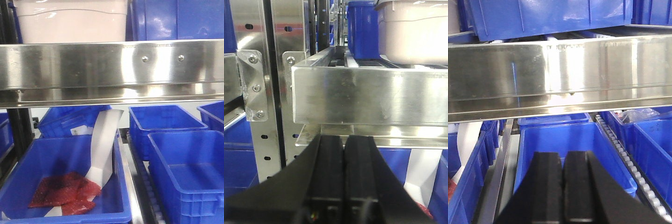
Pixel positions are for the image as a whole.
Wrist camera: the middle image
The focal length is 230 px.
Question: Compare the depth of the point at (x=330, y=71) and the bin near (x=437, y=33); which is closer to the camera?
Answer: The point at (x=330, y=71)

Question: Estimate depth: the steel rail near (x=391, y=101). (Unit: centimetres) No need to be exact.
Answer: Around 26 centimetres

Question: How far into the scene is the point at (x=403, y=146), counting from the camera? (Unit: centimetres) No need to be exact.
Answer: Around 28 centimetres

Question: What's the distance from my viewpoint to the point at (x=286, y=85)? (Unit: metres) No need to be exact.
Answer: Around 0.38 metres

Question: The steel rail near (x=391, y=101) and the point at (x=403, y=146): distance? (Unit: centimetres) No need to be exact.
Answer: Around 6 centimetres

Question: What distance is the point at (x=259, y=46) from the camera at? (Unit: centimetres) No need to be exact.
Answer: Around 35 centimetres

